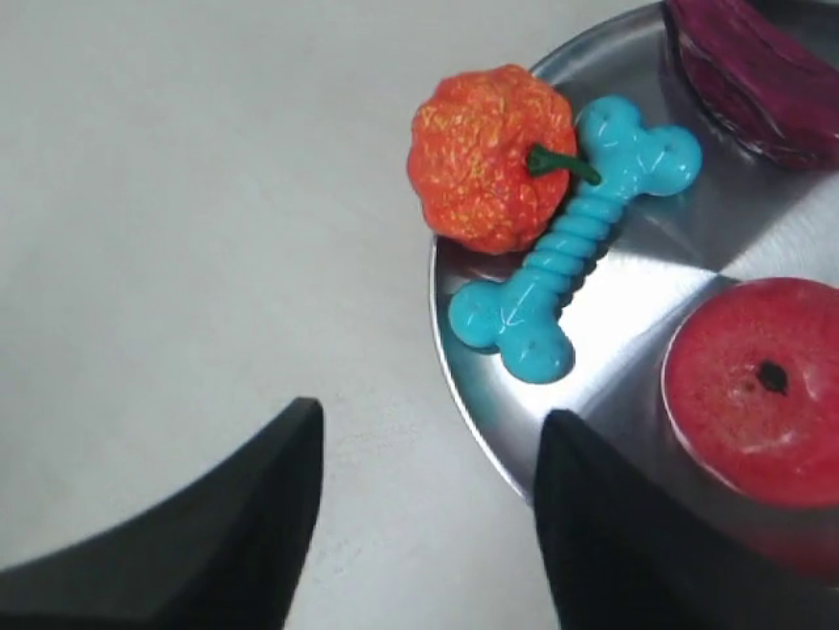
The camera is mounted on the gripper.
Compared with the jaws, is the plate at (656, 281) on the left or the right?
right

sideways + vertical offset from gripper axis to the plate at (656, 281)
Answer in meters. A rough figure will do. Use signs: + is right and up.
(0.11, -0.02)

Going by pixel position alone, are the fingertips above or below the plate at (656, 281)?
Below.

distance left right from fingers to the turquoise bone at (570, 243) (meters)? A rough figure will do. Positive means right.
0.06

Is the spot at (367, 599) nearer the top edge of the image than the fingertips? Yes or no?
No.

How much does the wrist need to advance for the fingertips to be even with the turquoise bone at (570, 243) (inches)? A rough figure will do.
6

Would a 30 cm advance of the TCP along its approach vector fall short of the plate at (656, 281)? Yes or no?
No.

